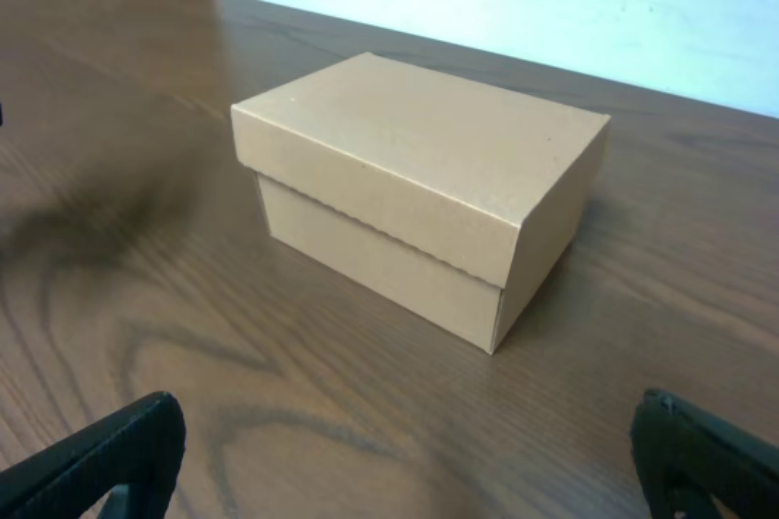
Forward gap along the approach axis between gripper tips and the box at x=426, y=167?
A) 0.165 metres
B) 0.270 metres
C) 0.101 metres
A
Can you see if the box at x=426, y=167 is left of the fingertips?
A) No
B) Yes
A
